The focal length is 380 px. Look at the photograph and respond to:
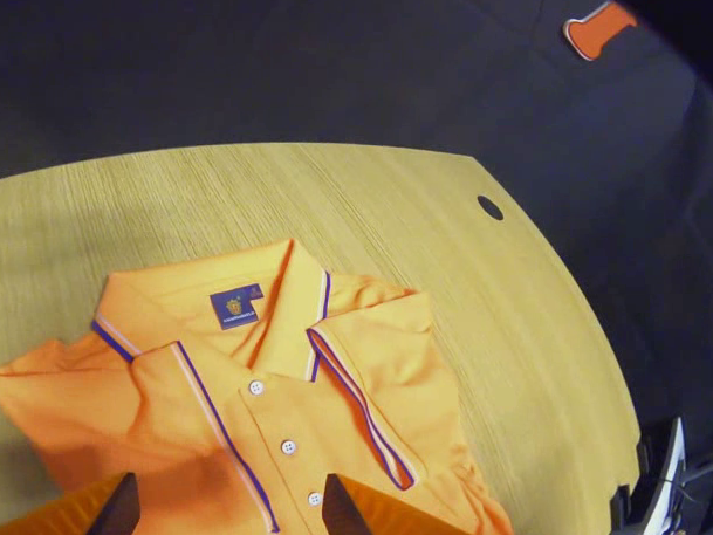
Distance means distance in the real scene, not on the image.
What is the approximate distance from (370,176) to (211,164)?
0.648 feet

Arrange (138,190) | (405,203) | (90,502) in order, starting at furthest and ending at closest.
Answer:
(405,203) > (138,190) > (90,502)

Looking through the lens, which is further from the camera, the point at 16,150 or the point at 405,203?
the point at 405,203

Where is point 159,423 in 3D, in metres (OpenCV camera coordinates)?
(-0.115, 0.107, 0.184)

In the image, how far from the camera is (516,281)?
479 millimetres

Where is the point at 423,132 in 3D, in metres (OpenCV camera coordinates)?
(0.115, -0.231, 0.537)

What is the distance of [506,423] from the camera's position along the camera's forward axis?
32.4 cm

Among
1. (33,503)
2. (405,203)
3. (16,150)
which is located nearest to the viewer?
(33,503)

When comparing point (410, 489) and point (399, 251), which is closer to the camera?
point (410, 489)

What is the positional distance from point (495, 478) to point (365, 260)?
0.869 feet

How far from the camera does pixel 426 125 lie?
52.2 centimetres

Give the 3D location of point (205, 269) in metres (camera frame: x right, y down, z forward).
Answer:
(-0.116, 0.000, 0.273)

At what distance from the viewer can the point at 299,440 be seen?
223 millimetres

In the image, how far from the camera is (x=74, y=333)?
195 millimetres

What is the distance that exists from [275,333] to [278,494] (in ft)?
0.421

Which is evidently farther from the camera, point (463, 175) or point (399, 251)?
point (463, 175)

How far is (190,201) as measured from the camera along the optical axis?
317mm

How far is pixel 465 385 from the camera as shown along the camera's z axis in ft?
1.063

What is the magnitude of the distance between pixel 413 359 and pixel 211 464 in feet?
0.604

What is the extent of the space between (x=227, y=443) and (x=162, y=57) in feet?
1.085

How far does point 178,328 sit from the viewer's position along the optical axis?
22.9cm

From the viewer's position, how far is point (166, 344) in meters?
0.216

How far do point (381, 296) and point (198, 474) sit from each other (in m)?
0.222
